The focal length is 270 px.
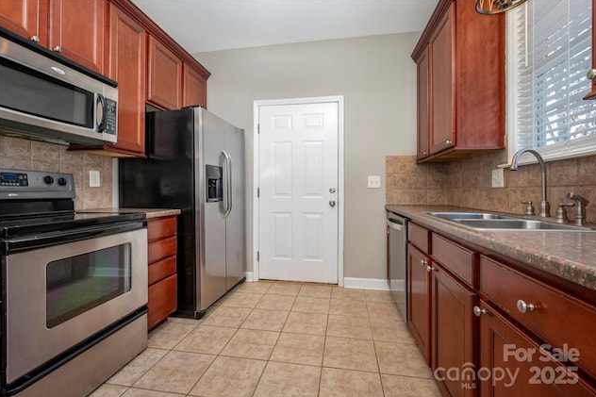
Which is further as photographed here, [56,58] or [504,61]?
[504,61]

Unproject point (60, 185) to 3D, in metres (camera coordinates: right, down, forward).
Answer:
(-1.47, -0.08, 1.66)

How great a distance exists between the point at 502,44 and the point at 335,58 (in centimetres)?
151

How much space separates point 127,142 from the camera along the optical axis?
192 cm

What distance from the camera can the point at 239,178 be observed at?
2784 mm

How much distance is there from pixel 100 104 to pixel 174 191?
742 millimetres

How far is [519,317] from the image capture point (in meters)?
0.68

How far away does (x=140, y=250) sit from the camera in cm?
163

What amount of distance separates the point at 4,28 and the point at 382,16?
258cm

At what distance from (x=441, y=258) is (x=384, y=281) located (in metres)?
1.67

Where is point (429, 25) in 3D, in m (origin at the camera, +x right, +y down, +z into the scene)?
(1.05, -1.37, 2.12)

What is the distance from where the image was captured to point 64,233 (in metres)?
1.20

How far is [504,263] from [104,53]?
7.94ft

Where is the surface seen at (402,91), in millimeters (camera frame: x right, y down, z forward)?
(1059, -1081, 2703)

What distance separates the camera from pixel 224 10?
7.79ft

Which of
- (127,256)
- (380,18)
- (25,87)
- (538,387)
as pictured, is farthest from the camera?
(380,18)

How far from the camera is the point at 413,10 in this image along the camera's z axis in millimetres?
2365

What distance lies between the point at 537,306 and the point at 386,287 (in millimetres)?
2268

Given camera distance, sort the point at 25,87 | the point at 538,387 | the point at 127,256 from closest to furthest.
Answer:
the point at 538,387 < the point at 25,87 < the point at 127,256

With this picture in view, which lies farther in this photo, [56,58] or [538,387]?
[56,58]

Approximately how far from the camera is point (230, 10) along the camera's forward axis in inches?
93.4

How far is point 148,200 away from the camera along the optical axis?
2.14 metres
